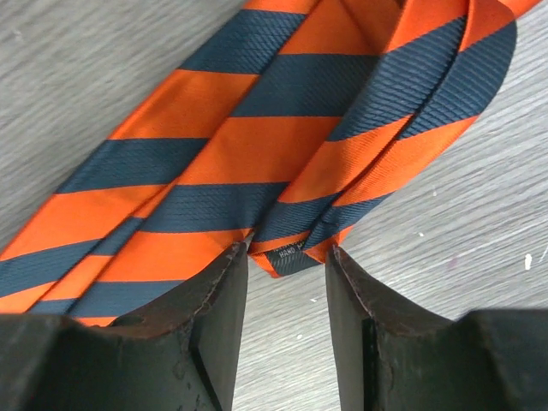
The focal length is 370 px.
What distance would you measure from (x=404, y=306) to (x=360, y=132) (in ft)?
0.191

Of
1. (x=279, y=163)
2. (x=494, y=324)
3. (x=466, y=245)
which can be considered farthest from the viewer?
(x=466, y=245)

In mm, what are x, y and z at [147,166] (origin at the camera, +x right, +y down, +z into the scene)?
(-45, -14, 135)

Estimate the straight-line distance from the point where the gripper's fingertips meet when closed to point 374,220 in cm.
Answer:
3.9

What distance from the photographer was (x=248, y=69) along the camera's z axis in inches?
4.81

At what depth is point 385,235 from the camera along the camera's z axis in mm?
155

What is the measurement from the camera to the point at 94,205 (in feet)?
0.457

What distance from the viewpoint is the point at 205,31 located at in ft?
0.398

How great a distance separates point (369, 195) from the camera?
13.2 centimetres

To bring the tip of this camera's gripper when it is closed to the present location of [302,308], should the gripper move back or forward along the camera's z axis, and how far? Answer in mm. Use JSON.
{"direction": "forward", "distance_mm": 23}

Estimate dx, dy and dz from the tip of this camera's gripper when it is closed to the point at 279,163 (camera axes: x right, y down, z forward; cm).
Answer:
(-0.3, -3.5, -1.5)

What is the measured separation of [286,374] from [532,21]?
184 mm

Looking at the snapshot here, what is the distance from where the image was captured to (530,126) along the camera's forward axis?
0.438ft

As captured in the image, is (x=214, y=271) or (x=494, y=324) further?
(x=214, y=271)

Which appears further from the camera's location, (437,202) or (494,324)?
(437,202)

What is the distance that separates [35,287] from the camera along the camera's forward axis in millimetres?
151

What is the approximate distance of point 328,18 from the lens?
0.375 ft

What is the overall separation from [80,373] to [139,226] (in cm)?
11.1

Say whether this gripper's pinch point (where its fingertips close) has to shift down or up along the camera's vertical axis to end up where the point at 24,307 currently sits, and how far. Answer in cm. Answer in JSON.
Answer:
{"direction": "down", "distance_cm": 2.2}

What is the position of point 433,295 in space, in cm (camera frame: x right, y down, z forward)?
(7.5, 4.2, 16.8)

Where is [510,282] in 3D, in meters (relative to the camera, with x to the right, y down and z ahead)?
(0.110, 0.036, 0.165)

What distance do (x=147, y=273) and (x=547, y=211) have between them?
6.65 inches

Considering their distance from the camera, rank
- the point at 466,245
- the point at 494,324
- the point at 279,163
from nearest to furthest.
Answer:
the point at 494,324, the point at 279,163, the point at 466,245

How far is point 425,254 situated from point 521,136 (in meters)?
0.060

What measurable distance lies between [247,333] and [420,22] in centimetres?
14.7

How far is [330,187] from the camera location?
0.425ft

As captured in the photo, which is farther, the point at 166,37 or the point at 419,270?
the point at 419,270
